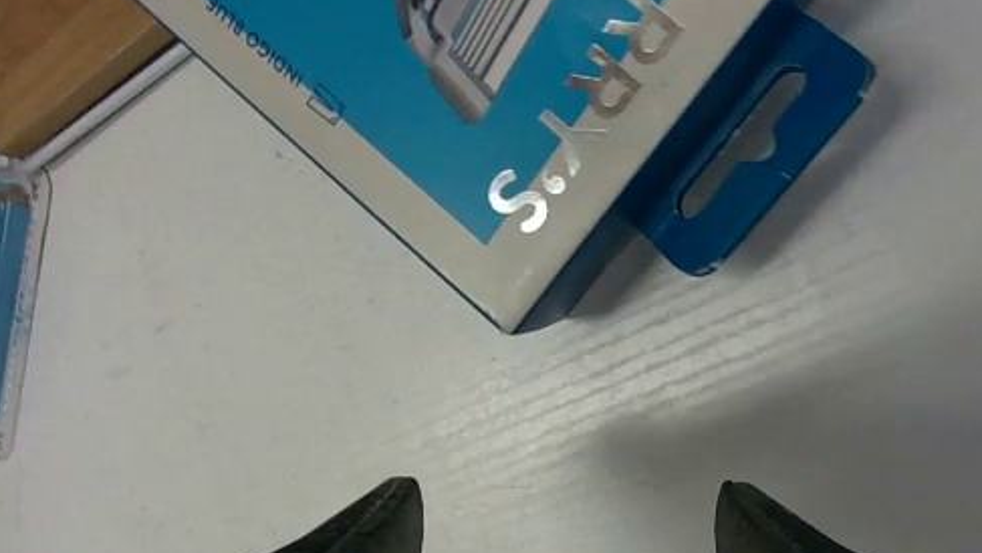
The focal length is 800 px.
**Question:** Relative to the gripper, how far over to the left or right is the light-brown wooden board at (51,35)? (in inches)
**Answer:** 5.8 in left to line up with the light-brown wooden board at (51,35).

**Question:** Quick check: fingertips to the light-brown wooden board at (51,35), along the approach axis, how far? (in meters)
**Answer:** I'd say 0.143 m.

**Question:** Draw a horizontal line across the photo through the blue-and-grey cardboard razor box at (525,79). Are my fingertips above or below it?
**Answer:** In the photo, the fingertips are below the blue-and-grey cardboard razor box at (525,79).

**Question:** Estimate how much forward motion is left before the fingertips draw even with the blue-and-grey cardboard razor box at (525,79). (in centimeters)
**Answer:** 5.7 cm in the pointing direction.

